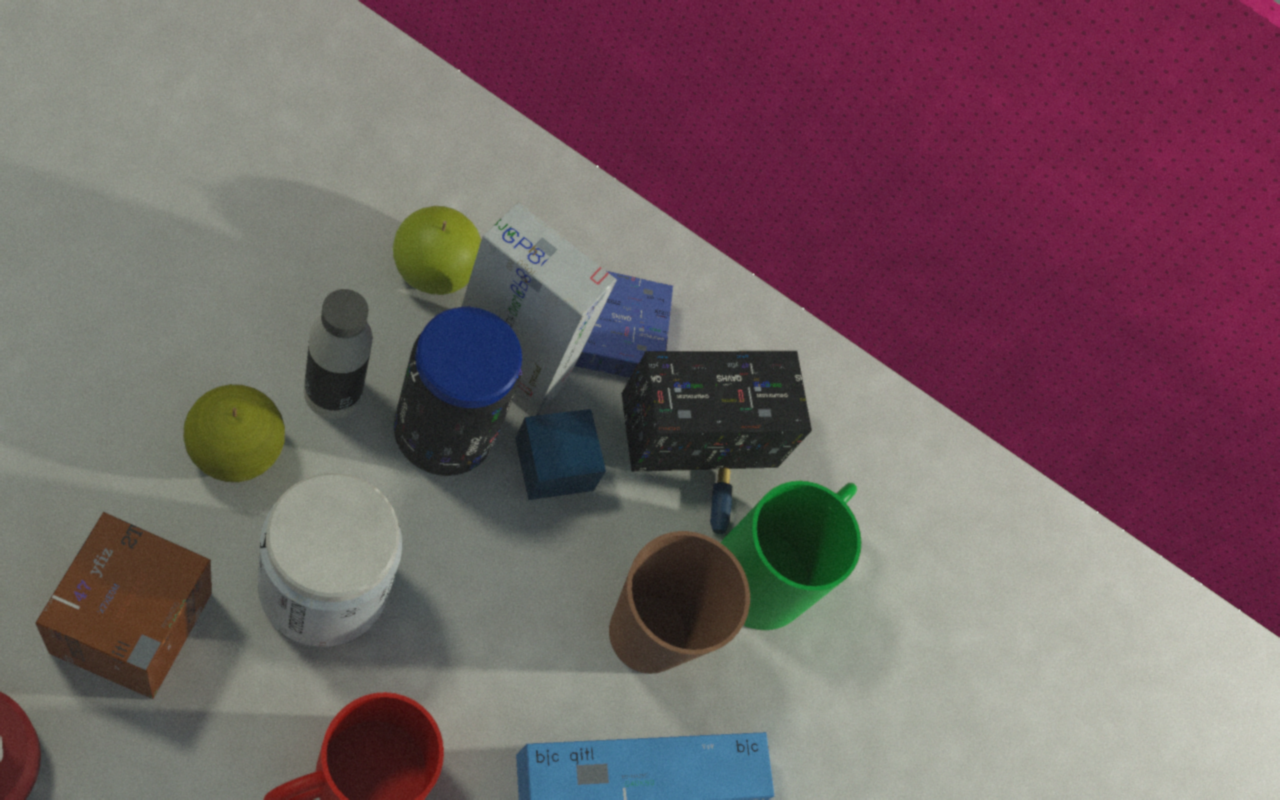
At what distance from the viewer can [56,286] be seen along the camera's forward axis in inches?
40.88

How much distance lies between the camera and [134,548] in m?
0.901

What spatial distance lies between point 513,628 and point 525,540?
6.7 cm

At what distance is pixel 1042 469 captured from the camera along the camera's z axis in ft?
4.846

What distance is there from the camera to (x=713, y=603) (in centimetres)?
100.4

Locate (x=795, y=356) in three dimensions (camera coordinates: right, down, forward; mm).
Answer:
(117, -33, 1081)

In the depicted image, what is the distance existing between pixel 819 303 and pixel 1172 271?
0.384 m

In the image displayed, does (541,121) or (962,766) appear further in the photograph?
(541,121)

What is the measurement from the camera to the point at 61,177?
3.524 ft

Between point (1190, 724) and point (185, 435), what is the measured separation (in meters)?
0.788

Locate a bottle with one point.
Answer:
(338, 355)

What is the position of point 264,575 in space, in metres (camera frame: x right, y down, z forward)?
(-0.238, 0.111, 0.911)

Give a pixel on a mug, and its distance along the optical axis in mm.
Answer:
(797,548), 1093 mm

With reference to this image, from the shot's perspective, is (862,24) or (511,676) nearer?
(511,676)

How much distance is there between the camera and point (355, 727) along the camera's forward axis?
3.153 feet

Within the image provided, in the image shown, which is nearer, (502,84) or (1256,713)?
(1256,713)

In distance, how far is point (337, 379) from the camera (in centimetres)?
98.9

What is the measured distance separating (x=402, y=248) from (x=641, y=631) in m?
0.344

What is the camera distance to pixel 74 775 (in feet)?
2.984
